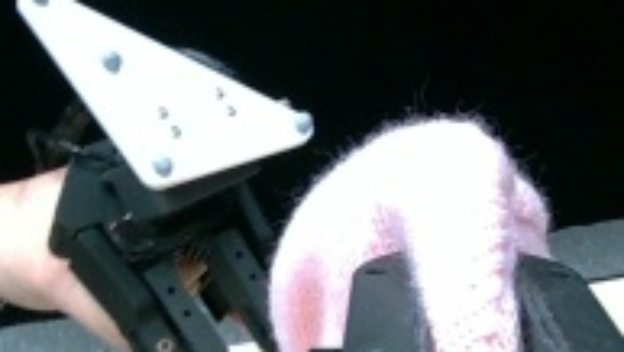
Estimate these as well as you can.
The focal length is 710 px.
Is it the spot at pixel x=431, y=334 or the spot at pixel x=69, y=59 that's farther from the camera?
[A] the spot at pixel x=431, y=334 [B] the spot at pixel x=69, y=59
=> [B] the spot at pixel x=69, y=59
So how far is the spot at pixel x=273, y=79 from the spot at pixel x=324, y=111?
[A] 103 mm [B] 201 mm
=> [A] 103 mm
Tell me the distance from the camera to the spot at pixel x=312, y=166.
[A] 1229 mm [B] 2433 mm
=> [A] 1229 mm
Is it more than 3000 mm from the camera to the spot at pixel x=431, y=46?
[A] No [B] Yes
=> [A] No
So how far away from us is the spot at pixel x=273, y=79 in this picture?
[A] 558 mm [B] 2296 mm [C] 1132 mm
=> [C] 1132 mm
